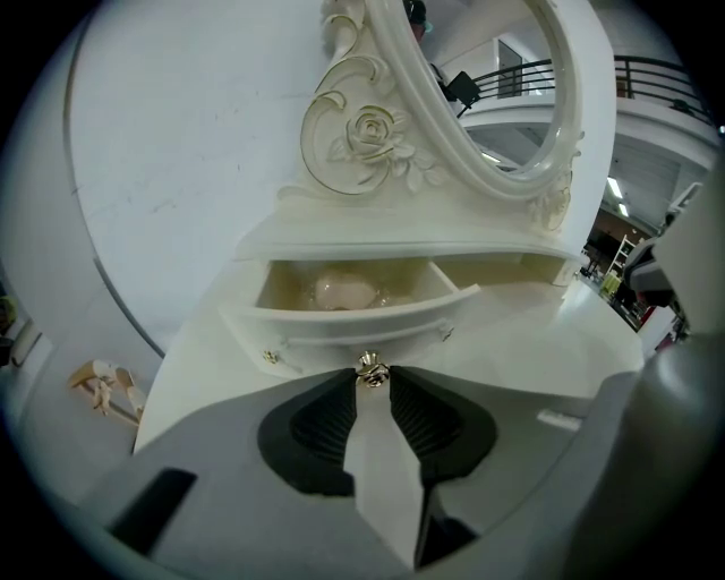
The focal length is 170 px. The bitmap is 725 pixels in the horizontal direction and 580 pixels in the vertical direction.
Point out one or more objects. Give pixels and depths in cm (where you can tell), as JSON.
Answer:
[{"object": "gold knob", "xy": [373, 370]}, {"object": "open drawer", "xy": [352, 321], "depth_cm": 10.1}]

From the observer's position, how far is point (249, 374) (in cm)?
12.6

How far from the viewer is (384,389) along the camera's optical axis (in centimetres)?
13.6

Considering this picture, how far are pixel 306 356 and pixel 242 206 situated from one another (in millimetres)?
270

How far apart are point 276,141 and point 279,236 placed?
190 millimetres

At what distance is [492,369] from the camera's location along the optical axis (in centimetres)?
14.4

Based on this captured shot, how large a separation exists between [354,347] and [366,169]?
21.3cm

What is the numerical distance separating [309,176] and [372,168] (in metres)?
0.081

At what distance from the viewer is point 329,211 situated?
0.206 m

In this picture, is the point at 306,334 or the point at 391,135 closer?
the point at 306,334

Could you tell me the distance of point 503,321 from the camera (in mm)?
201

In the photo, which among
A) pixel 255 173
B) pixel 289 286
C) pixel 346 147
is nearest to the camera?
pixel 289 286

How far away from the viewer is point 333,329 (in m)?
0.101

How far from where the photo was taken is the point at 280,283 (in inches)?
5.36

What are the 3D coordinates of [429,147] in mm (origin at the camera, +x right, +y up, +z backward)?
(91, 200, -193)

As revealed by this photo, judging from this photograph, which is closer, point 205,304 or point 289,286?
point 289,286

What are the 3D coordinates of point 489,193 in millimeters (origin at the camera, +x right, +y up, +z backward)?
(219, 169, -238)

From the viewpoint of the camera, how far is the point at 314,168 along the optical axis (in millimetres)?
183
